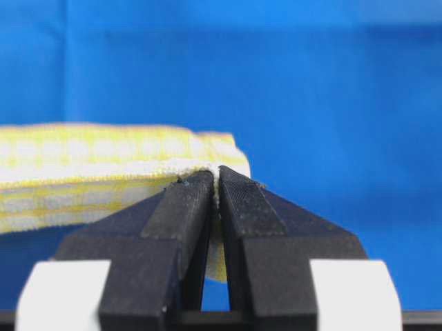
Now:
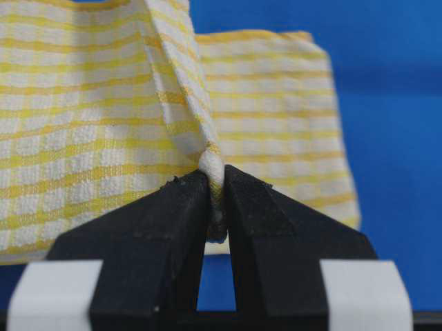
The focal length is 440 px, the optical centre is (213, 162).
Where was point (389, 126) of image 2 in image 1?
hidden
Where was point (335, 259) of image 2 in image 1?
on the gripper
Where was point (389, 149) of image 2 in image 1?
hidden
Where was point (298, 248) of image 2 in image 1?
on the gripper
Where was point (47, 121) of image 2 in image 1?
out of view
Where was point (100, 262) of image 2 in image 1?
on the gripper
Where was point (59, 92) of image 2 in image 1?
out of view
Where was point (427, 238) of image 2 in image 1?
out of view
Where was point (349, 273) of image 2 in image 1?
on the gripper
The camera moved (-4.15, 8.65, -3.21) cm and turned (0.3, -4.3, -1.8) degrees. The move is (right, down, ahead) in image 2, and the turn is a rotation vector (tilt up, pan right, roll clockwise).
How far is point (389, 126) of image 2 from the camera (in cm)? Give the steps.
Same point in image 1: hidden, so can't triangulate
Depth ≈ 26.8 cm
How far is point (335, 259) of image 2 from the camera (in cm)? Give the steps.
Same point in image 1: it moves with the camera, so can't triangulate
Depth ≈ 8.1 cm
